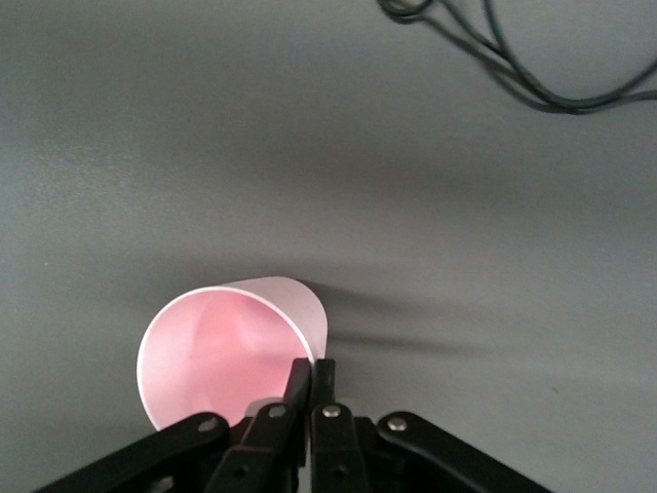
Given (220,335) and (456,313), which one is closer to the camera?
(220,335)

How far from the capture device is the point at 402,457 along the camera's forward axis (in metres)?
0.101

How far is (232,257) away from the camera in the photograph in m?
0.242

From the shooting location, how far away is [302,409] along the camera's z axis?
132 mm

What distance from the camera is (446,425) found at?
24.2 centimetres

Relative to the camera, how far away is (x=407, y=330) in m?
0.239

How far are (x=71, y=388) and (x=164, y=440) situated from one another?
196 millimetres

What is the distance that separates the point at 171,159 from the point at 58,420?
18.3 cm

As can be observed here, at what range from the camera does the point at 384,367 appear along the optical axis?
0.792 feet

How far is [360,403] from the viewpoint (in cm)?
24.3

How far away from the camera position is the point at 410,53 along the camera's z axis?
0.759 feet

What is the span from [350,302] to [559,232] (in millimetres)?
130

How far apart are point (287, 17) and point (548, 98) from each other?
159 millimetres

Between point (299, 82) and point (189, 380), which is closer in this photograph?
point (189, 380)

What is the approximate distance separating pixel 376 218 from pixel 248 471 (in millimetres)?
171

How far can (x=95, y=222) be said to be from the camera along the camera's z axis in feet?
0.805

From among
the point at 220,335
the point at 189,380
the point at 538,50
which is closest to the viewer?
the point at 189,380

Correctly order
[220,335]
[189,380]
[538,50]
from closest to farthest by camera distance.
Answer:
[189,380] < [220,335] < [538,50]

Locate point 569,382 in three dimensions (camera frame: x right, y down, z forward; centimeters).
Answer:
(14.3, 8.1, 23.6)

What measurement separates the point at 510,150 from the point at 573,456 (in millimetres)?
188

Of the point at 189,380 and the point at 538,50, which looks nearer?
the point at 189,380

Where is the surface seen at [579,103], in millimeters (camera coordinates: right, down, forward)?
(143, -83, 226)

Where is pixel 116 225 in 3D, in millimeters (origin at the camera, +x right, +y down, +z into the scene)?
(-133, -14, 245)
